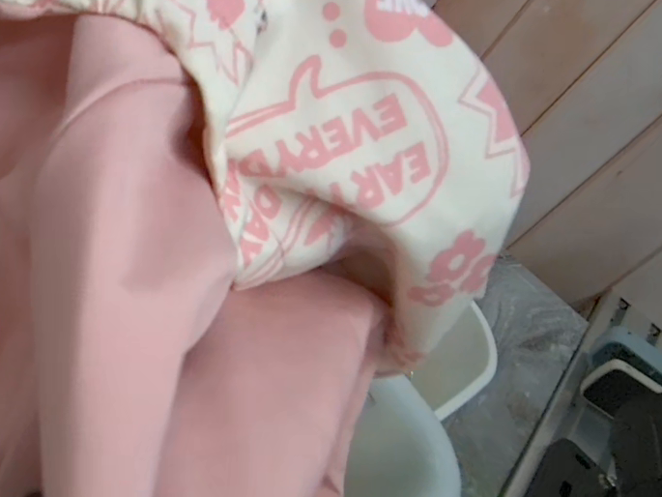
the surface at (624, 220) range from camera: 73.6 centimeters
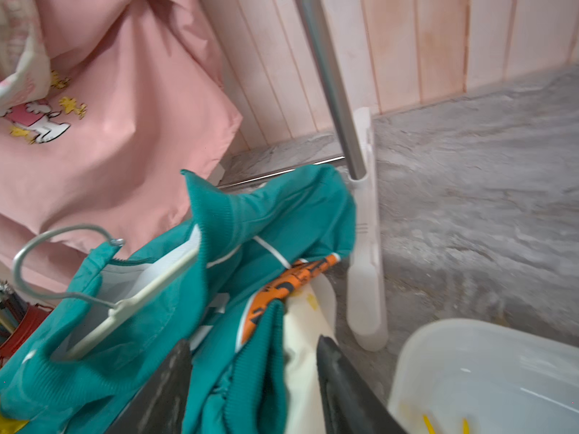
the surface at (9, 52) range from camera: 22.7 centimeters
